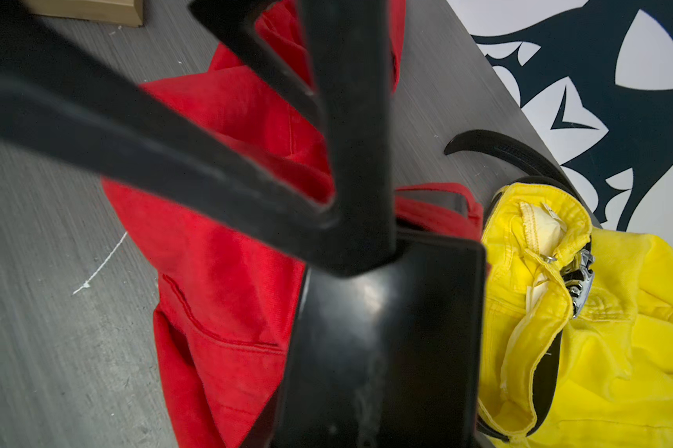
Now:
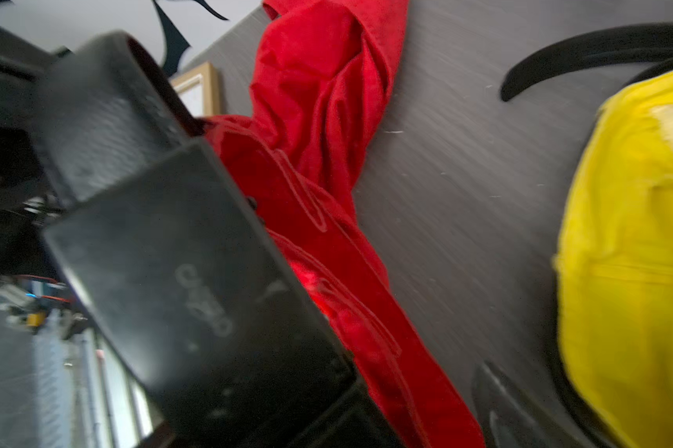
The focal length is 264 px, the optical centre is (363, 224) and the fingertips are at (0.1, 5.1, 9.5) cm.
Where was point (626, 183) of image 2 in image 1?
[501, 245]
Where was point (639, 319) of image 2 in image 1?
[489, 334]
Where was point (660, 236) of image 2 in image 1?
[509, 283]
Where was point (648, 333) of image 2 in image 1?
[492, 345]
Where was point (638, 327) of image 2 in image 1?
[488, 340]
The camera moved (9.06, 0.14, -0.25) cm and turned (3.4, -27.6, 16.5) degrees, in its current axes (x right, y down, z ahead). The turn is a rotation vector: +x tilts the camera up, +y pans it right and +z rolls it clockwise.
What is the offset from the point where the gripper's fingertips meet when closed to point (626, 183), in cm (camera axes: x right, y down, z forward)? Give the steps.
In image 1: (501, 245)
Lens distortion: small
With the camera's turn undone = (501, 245) rotated by (-3.4, 27.6, -16.5) degrees = (745, 189)
Disparity in x = 745 - 626 = 119 px
Pixels from centre = 745 - 363 = 382 px
Depth = (focal length × move right - pixels from centre × move ahead) / disparity = (264 × 9.06 - 382 × (-0.25)) / 119 = (2391.84 - (-95.5)) / 119 = 2487.34 / 119 = 20.9 cm
Right of the camera ≈ 21.0 cm
Down from the camera ≈ -3.1 cm
From the fingertips = (right, down, depth) - fingertips = (21.0, -3.1, 20.9) - (0.1, 5.1, 9.5) = (20.9, -8.2, 11.4) cm
Would closing now pinch that exact spot? no
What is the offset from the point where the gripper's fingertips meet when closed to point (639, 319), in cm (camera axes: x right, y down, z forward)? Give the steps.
In image 1: (489, 334)
Lens distortion: small
With the camera's turn undone = (489, 334) rotated by (-3.4, 27.6, -16.5) degrees = (779, 331)
Disparity in x = 779 - 639 = 140 px
Pixels from centre = 779 - 363 = 416 px
Depth = (focal length × move right - pixels from centre × move ahead) / disparity = (264 × 9.06 - 416 × (-0.25)) / 140 = (2391.84 - (-104)) / 140 = 2495.84 / 140 = 17.8 cm
Right of the camera ≈ 18.7 cm
Down from the camera ≈ 6.0 cm
From the fingertips = (right, down, depth) - fingertips = (18.7, 6.0, 17.8) - (0.1, 5.1, 9.5) = (18.6, 0.9, 8.3) cm
Would closing now pinch that exact spot? no
